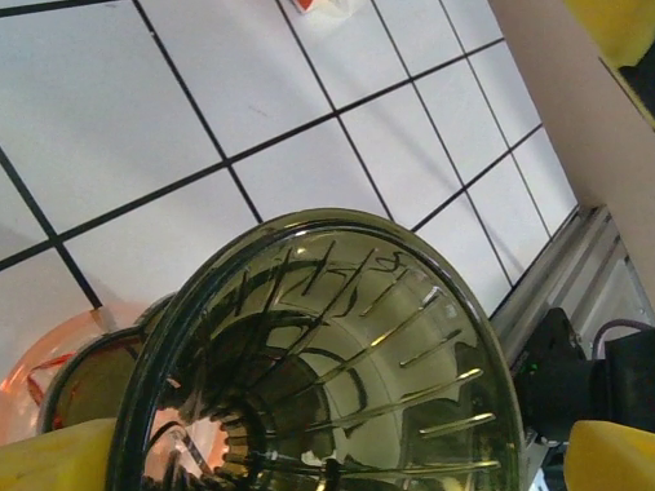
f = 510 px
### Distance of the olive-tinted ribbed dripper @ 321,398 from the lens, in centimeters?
16.5 centimeters

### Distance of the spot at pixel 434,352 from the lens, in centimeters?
14.4 centimeters

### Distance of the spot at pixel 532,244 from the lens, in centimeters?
48.4 centimeters

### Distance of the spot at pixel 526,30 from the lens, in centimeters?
57.9 centimeters

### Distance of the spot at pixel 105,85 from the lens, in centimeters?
25.5 centimeters

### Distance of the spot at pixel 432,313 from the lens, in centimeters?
14.0 centimeters

